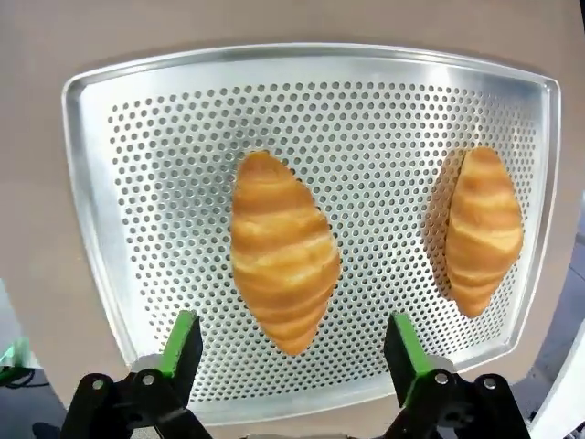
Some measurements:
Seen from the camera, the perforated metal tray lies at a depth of 8.5 inches.
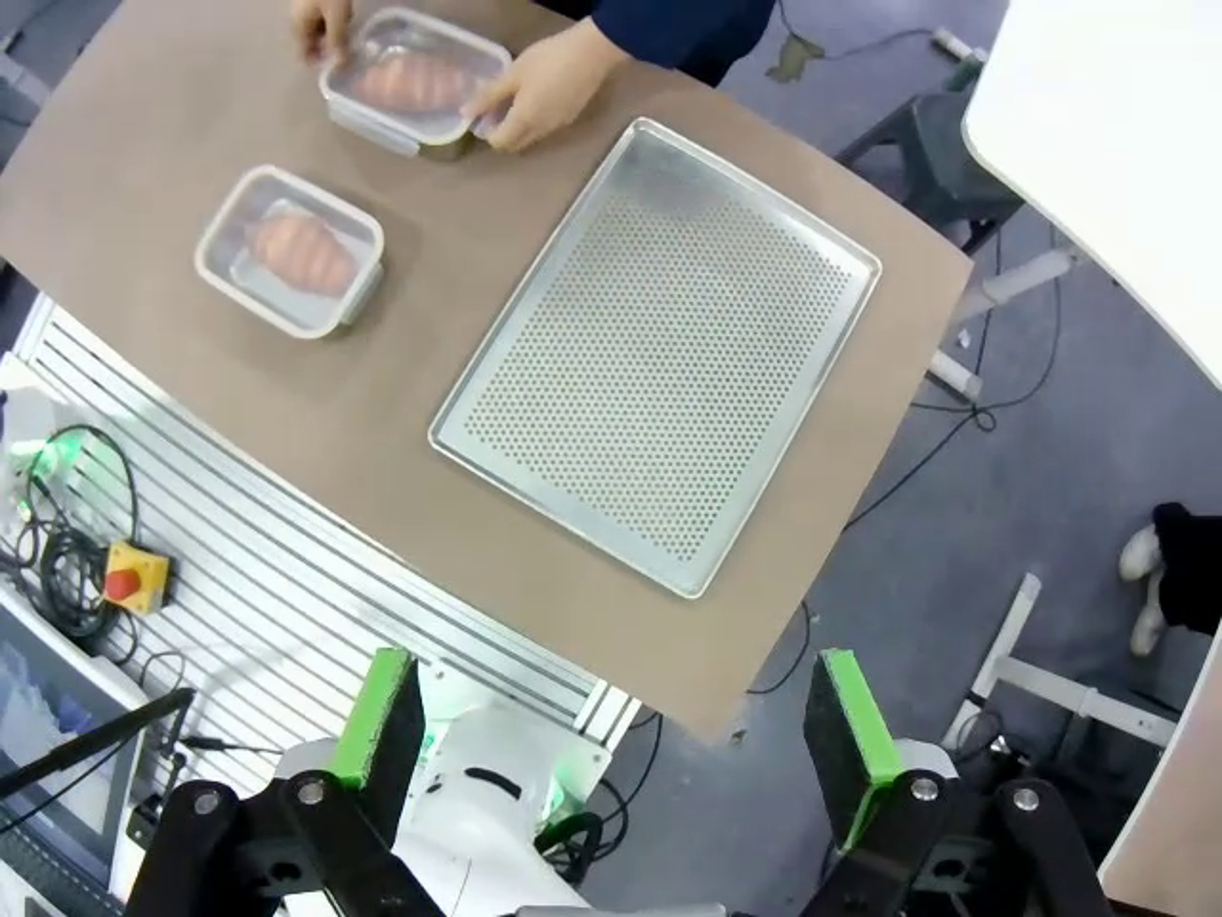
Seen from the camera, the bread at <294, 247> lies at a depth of 24.0 inches.
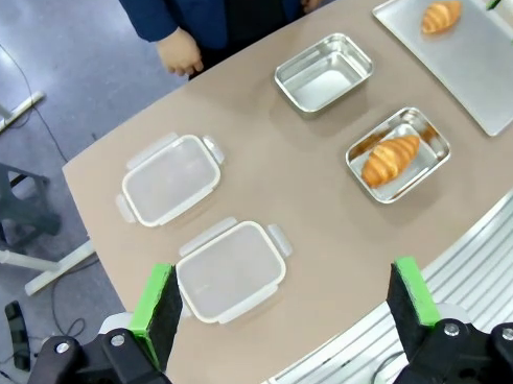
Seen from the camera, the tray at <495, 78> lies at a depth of 30.8 inches.
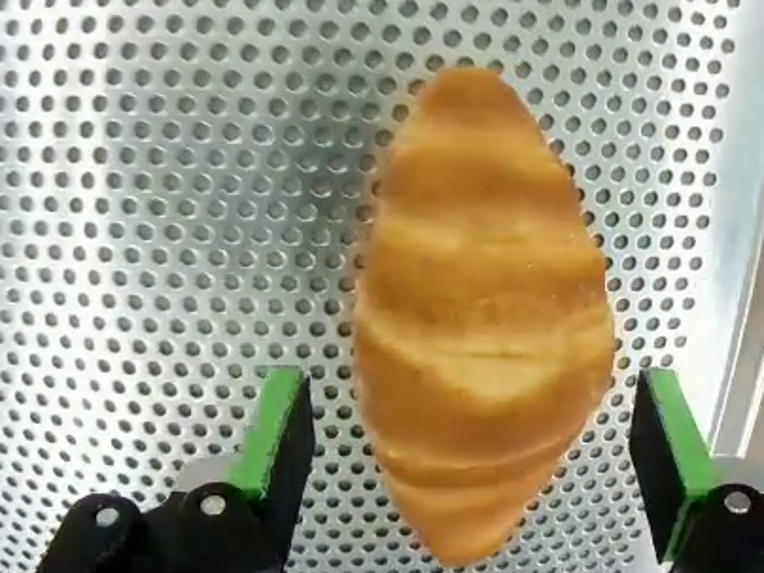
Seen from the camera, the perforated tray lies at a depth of 6.3 inches.
